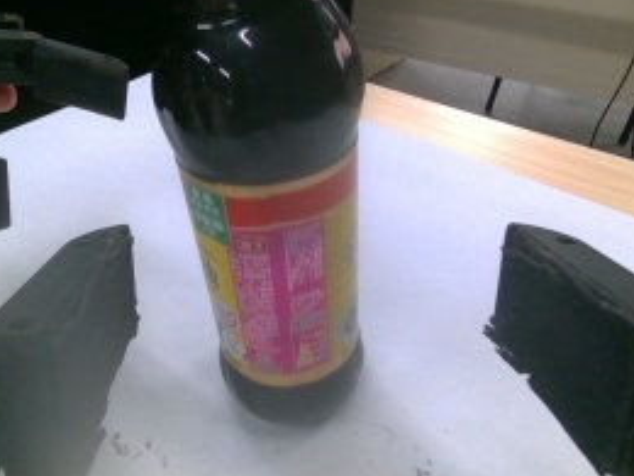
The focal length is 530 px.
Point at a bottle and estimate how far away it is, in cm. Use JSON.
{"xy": [257, 74], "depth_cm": 13.9}
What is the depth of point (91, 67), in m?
0.211
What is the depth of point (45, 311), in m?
0.068
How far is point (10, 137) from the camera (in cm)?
49.8
